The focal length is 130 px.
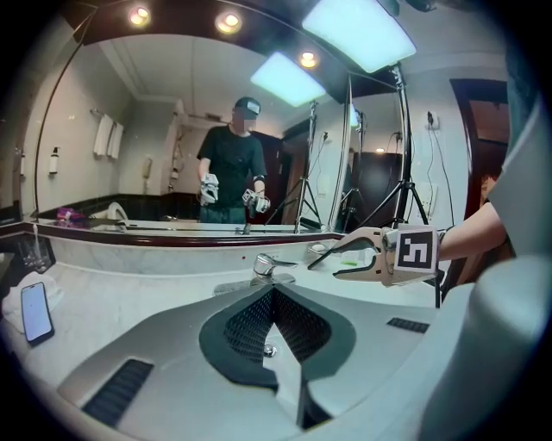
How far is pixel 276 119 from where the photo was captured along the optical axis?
1.646 metres

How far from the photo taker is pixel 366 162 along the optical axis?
0.765 metres

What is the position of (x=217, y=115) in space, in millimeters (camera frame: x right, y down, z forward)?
(-782, -1472, 1478)

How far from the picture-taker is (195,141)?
5.133 feet

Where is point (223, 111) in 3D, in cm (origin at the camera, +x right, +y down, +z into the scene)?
(-70.6, -155.5, 149.0)

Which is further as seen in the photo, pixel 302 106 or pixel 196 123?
pixel 196 123

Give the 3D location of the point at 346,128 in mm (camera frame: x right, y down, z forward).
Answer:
(566, -700, 807)

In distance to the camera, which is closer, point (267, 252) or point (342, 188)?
point (267, 252)

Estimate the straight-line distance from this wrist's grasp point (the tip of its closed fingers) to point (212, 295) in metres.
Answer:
0.298

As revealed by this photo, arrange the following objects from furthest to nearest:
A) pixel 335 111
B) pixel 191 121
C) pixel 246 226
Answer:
1. pixel 191 121
2. pixel 335 111
3. pixel 246 226

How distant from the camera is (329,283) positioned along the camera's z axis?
16.72 inches

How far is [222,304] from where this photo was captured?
0.072m

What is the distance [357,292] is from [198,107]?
7.964ft

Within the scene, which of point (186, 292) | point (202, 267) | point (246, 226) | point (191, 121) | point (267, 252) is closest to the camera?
point (186, 292)

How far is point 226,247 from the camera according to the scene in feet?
1.280

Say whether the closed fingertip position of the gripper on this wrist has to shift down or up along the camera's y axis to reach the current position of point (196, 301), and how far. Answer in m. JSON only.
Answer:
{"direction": "down", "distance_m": 0.156}

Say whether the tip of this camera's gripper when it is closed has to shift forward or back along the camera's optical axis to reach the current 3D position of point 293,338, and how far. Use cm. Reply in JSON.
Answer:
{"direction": "back", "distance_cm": 3.6}

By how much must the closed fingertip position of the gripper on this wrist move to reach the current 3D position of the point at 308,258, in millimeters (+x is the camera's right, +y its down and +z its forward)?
(156, 131, 465)

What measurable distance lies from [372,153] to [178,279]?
4.107 feet

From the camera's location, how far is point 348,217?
879 mm

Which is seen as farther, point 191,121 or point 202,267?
point 191,121

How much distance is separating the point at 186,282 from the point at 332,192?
1.035 meters

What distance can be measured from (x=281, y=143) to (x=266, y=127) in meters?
0.370

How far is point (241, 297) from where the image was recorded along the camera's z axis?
0.272 feet

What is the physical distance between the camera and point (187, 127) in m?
1.445

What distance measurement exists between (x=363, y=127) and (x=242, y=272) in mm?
1224

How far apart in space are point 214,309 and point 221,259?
36.1 centimetres
